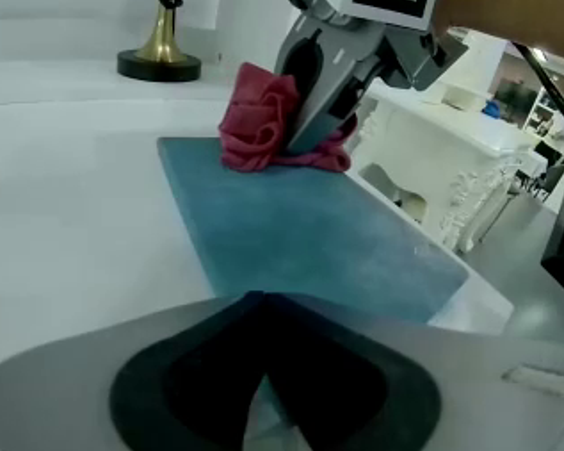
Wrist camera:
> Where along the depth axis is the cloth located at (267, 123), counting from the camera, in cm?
18.9
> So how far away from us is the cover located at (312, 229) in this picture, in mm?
168
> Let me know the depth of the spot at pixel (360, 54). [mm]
140
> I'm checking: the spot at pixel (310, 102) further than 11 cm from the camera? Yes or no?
yes
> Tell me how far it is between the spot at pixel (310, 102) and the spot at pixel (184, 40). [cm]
39.8
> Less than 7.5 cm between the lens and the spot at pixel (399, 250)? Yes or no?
no
